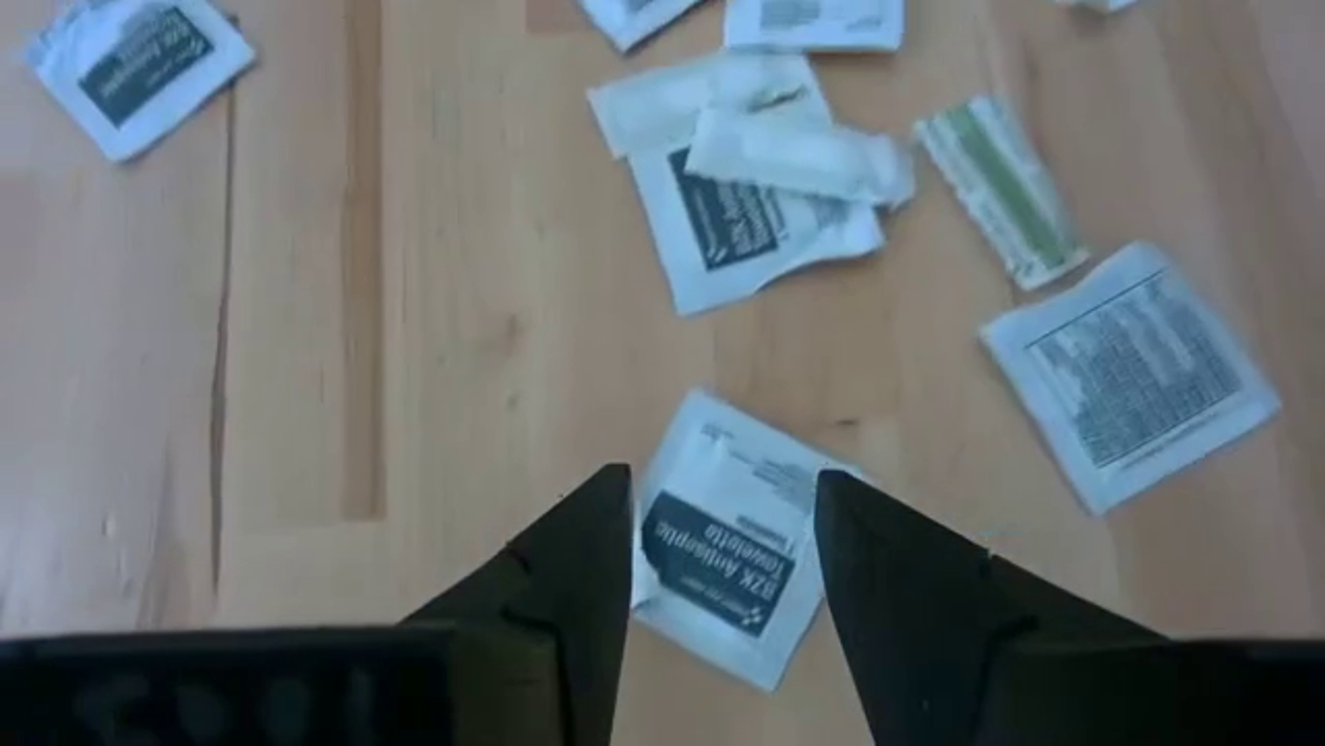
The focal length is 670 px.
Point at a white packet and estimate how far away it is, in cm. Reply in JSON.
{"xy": [1139, 382], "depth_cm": 16.3}
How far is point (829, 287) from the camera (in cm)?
17.4
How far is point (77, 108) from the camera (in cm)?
19.4
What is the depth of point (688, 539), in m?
0.163
